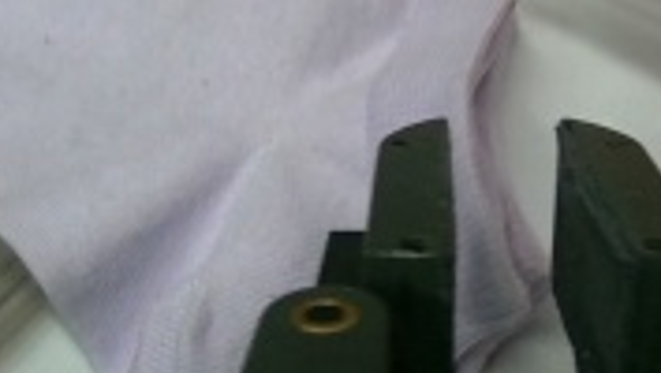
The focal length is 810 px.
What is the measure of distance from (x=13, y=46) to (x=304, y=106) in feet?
0.241

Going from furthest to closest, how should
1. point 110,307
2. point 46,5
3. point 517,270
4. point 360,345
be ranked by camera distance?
point 46,5 > point 110,307 > point 517,270 > point 360,345

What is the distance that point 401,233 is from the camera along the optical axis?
0.075 metres

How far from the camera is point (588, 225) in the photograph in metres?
0.080

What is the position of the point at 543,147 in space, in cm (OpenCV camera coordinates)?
(3.6, -0.7, 13.5)

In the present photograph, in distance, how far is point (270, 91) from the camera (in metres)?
0.151

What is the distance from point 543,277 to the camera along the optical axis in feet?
0.363

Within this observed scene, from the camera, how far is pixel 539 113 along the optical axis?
0.466 ft

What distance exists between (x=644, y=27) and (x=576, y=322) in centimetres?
7.9

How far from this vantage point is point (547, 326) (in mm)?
108

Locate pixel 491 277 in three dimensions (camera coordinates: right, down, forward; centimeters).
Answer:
(2.2, 1.2, 10.7)

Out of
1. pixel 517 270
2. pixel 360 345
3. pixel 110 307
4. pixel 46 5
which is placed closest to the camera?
pixel 360 345

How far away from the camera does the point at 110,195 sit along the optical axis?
0.145 m

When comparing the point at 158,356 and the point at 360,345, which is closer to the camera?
the point at 360,345

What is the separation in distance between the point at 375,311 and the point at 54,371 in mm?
94

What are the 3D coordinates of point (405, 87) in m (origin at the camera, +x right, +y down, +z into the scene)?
(0.013, -0.017, 0.141)

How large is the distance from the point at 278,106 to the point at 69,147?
42 mm

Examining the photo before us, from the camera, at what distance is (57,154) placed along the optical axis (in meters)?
0.159

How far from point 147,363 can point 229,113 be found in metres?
0.051

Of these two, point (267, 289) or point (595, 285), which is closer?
point (595, 285)

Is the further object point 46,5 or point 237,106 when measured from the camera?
point 46,5

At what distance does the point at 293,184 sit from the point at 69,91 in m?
0.063

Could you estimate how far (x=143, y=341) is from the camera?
0.123 meters
